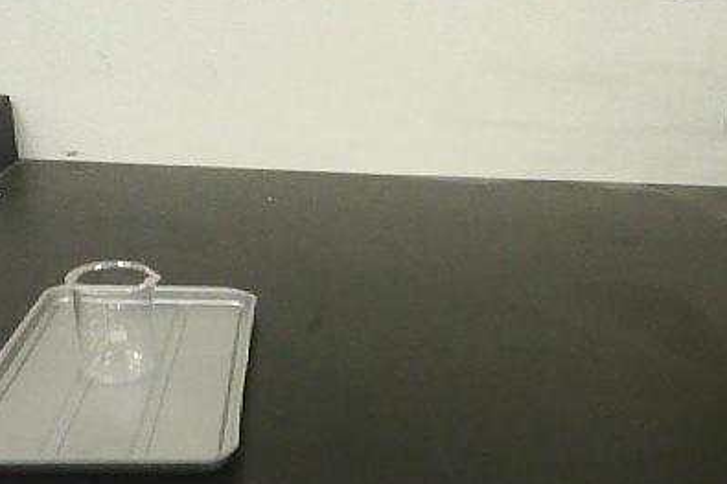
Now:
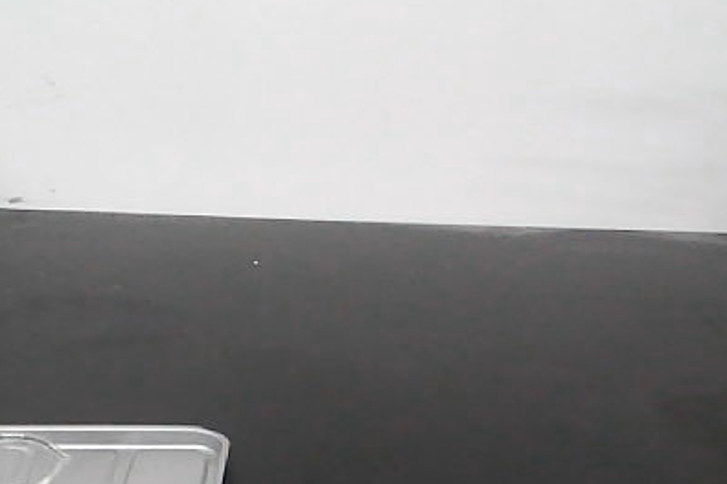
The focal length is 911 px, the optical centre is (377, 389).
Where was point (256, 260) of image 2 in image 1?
[269, 197]
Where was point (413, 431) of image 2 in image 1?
[387, 299]
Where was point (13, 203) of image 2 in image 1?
[71, 156]
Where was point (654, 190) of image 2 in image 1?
[592, 147]
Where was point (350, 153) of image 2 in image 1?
[344, 116]
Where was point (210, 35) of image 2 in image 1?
[231, 19]
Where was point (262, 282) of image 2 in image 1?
[274, 211]
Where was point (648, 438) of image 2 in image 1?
[558, 306]
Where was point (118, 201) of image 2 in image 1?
[155, 155]
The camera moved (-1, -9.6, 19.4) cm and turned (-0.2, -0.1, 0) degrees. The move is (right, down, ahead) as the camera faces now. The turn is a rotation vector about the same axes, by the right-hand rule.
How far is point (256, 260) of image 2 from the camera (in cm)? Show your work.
Same point in image 1: (269, 197)
Lens distortion: small
Corrected for the turn = (269, 197) rotated by (0.2, 0.1, 0) degrees = (271, 194)
Disparity in y = 194 − 260 = -66 px
Pixels from centre = 194 − 389 = -195 px
Depth = (focal length × move down − pixels from centre × move ahead) / disparity = (911 × (-9.6) − (-195) × 19.4) / (-66) = (-8745.6 − (-3783)) / (-66) = -4962.6 / (-66) = 75.2 cm
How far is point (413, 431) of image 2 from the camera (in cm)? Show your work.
Same point in image 1: (387, 299)
Lens distortion: small
Corrected for the turn = (387, 299) rotated by (0.2, 0.1, 0) degrees = (389, 296)
Disparity in y = 296 − 431 = -135 px
Pixels from centre = 296 − 389 = -93 px
Depth = (focal length × move down − pixels from centre × move ahead) / disparity = (911 × (-9.6) − (-93) × 19.4) / (-135) = (-8745.6 − (-1804.2)) / (-135) = -6941.4 / (-135) = 51.4 cm
